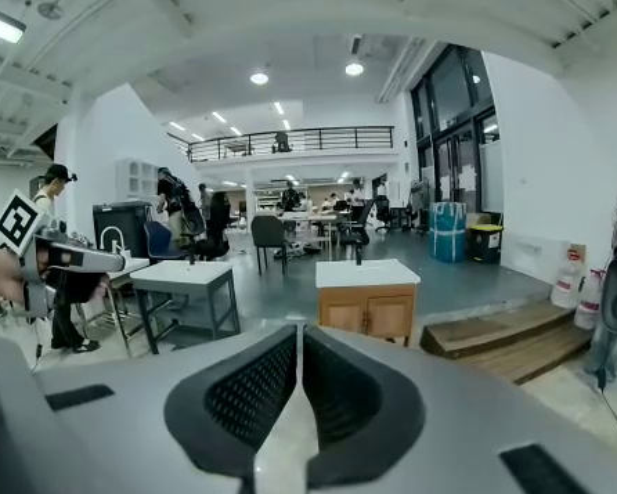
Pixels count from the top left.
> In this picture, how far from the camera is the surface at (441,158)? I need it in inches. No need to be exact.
~178 inches
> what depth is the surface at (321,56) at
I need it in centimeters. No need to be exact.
~451 centimeters
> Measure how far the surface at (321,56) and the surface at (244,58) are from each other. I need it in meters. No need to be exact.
~2.17 meters
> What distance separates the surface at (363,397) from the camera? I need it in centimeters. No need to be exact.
~7 centimeters
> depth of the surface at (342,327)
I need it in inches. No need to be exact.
~48 inches
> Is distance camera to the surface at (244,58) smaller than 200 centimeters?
no
